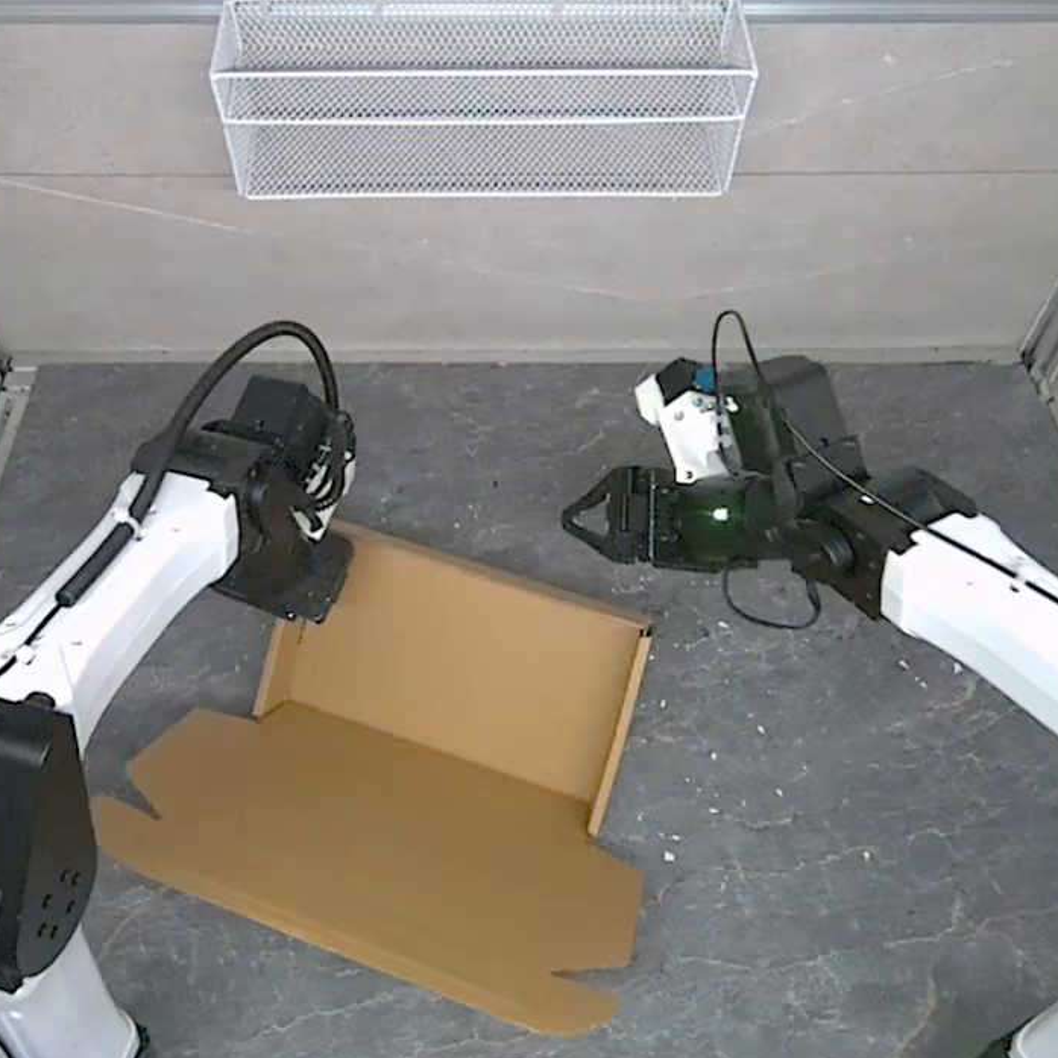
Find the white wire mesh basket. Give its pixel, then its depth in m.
(316, 93), 0.919 m
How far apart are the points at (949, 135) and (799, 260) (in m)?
0.189
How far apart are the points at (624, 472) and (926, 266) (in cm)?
61.8
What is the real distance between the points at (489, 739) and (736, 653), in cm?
24.7
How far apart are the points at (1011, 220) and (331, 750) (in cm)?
86.4
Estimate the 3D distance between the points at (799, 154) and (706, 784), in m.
0.596
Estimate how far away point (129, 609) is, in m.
0.544
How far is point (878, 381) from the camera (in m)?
1.227
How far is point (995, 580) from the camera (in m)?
0.558
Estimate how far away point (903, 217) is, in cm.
113.8
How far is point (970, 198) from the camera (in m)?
1.118
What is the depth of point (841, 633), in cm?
101.3
